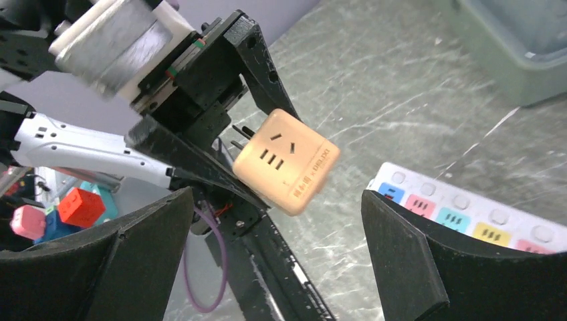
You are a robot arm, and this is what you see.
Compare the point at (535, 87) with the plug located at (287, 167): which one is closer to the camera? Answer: plug located at (287, 167)
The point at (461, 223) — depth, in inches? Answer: 14.1
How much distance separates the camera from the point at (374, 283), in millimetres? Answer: 397
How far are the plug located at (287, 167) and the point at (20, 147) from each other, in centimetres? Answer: 38.5
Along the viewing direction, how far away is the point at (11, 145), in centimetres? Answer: 36.1
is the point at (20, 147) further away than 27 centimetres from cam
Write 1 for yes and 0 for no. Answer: 1
